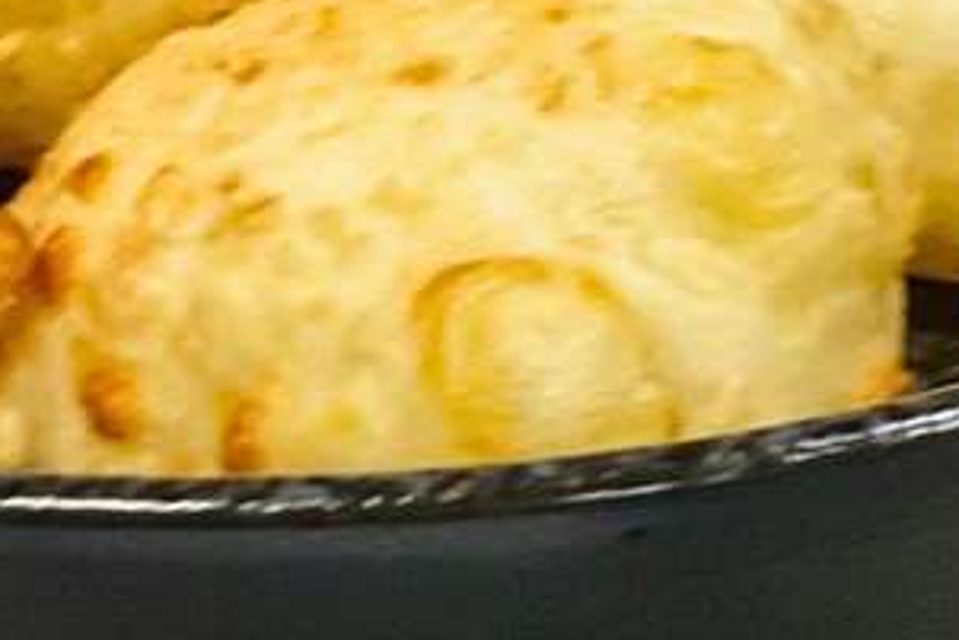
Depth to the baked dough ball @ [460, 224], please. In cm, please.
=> 42.6 centimeters
